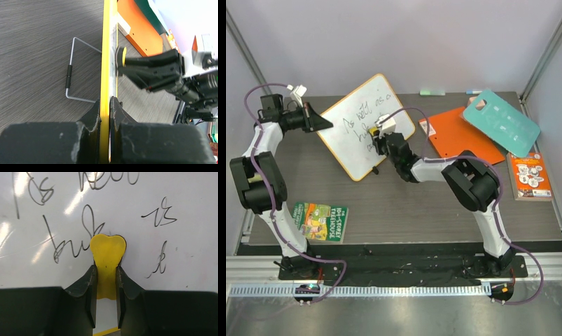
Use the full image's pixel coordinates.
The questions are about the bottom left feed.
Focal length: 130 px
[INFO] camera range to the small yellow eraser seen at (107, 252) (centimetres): 13.1
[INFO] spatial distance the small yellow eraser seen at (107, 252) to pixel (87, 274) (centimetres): 3.0
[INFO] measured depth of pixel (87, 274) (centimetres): 11.5
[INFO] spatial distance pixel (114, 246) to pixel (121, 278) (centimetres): 3.7
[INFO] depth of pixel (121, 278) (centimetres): 10.5
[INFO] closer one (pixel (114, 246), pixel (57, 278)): pixel (114, 246)
